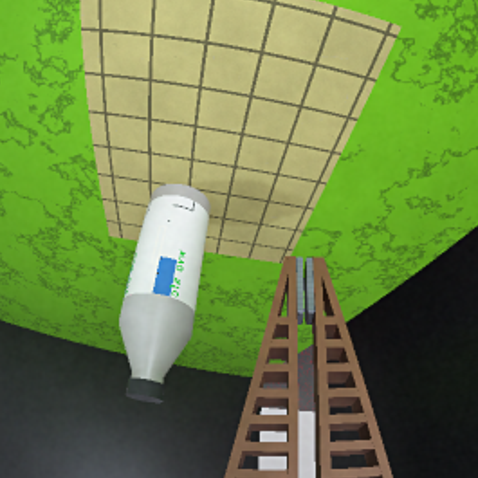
[INFO] the bottle located at (163, 287) sideways correction: left 10.0 cm
[INFO] gripper approach distance the bottle located at (163, 287): 7.4 cm
[INFO] fingertip-to-spot at pixel (91, 9) distance: 22.7 cm
[INFO] end effector to the spot at pixel (87, 215) axial: 19.0 cm
